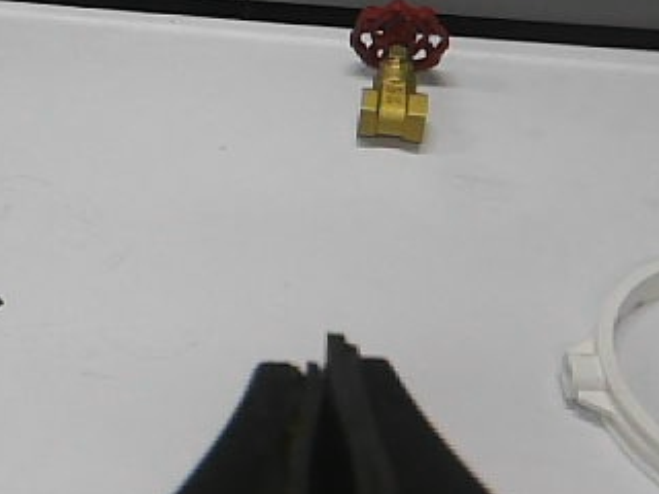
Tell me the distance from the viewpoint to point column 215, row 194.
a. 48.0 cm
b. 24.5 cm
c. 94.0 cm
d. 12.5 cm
a. 48.0 cm
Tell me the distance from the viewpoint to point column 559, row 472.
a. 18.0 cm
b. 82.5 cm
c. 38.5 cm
c. 38.5 cm
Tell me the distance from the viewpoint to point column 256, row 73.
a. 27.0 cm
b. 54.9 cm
b. 54.9 cm
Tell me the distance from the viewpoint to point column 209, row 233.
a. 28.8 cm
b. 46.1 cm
b. 46.1 cm
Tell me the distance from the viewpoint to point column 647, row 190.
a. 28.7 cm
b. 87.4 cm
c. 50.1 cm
c. 50.1 cm
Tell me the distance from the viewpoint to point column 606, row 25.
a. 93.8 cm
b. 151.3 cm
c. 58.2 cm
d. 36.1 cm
c. 58.2 cm
